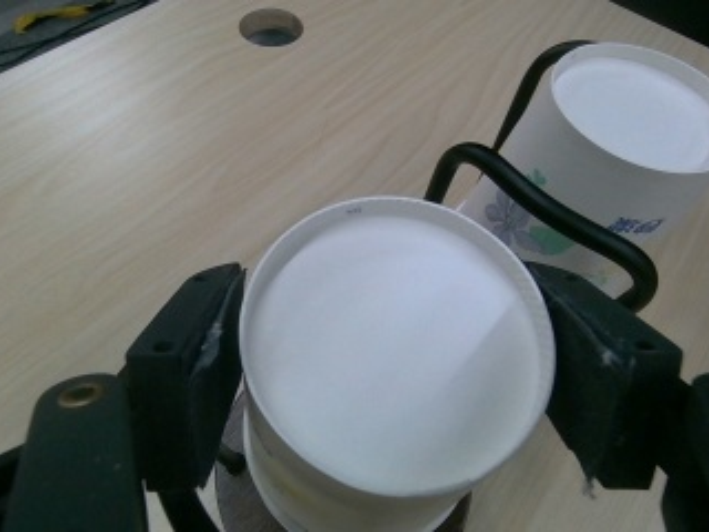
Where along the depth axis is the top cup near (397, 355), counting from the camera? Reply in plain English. I'd say 8.1 centimetres.
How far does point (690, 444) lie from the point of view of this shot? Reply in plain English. Around 6.5 centimetres.
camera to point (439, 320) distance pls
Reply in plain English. The camera is 8.5 centimetres from point (439, 320).
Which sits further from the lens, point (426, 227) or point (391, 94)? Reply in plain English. The more distant is point (391, 94).
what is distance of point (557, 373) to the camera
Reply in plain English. Around 8.6 centimetres.
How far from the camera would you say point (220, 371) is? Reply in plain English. About 7.8 centimetres from the camera.
